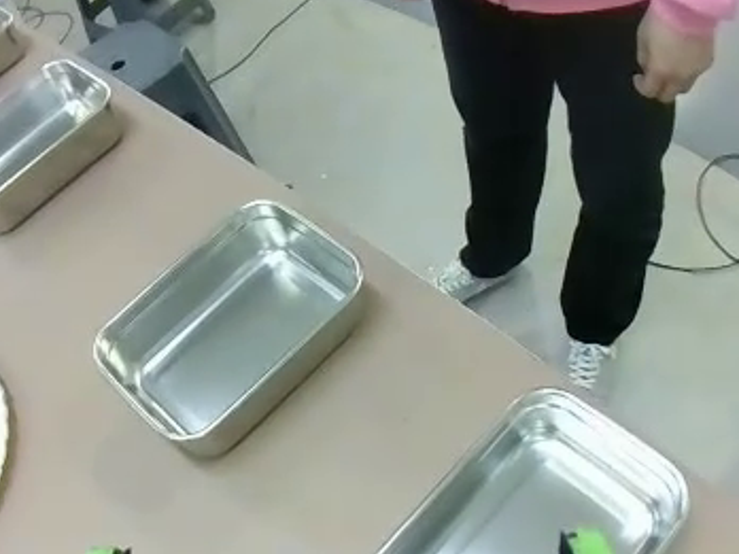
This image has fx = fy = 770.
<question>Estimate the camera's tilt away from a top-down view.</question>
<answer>Approximately 36 deg</answer>
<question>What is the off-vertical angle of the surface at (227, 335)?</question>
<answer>Approximately 89 deg</answer>
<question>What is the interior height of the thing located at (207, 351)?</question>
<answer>Approximately 5.3 cm</answer>
